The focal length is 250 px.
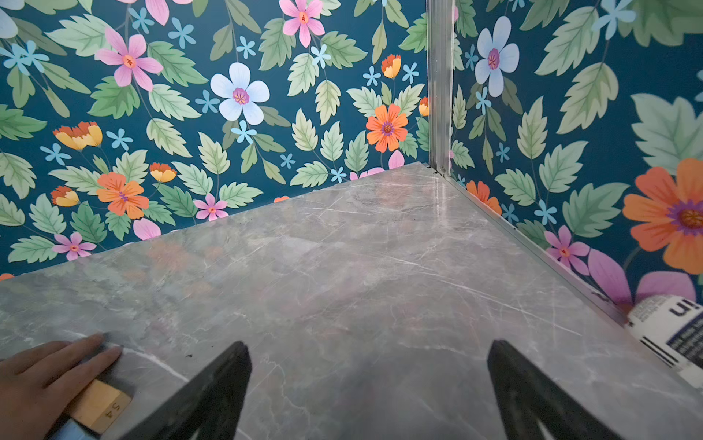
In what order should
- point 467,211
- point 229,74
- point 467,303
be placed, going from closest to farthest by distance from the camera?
1. point 467,303
2. point 467,211
3. point 229,74

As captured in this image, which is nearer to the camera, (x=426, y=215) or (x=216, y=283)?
(x=216, y=283)

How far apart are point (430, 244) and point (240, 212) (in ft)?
1.21

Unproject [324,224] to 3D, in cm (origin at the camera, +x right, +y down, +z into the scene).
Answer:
(-4.9, 1.2, 39.5)

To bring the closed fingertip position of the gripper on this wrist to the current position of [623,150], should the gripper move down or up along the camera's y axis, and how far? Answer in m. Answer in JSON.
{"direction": "up", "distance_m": 0.107}

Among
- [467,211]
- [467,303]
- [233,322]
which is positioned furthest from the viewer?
[467,211]

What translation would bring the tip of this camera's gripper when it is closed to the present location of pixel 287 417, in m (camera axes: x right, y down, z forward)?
(-0.058, 0.093, 0.095)

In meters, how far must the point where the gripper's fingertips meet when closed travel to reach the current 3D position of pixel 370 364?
0.14

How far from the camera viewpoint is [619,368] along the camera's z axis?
0.18m

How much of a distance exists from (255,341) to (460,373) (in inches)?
7.51

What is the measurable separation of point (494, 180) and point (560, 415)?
388 mm

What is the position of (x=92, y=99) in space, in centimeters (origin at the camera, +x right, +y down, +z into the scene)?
(-39.4, -16.2, 36.7)

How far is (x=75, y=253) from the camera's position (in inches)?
17.63

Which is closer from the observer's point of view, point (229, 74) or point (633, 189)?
point (633, 189)

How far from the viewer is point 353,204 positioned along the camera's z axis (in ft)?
1.42

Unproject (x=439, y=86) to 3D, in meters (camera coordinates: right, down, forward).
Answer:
(0.155, -0.223, 0.454)

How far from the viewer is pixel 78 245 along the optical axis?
445 millimetres

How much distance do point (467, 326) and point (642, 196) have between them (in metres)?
0.19

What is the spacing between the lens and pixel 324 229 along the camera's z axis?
38.4 cm

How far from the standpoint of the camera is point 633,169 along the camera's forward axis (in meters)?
0.22

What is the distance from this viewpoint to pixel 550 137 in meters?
0.29

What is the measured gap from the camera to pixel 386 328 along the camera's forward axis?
9.24 inches

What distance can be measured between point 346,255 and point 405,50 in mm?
360

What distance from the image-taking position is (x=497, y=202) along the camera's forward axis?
397 millimetres

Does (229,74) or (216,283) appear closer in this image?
(216,283)

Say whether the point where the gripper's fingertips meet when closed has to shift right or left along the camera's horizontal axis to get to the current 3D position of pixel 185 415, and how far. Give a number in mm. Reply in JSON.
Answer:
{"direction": "left", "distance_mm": 49}

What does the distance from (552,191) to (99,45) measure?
633mm
